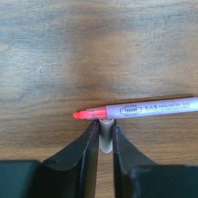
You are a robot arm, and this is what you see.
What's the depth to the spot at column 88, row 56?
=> 12.6 centimetres.
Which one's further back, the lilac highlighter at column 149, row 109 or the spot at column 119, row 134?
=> The lilac highlighter at column 149, row 109.
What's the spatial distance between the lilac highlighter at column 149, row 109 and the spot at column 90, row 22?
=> 7.6 centimetres.
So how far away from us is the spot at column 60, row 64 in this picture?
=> 12.8 centimetres.
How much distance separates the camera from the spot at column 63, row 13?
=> 11.4 centimetres.
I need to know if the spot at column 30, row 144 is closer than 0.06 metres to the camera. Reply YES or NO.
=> NO.
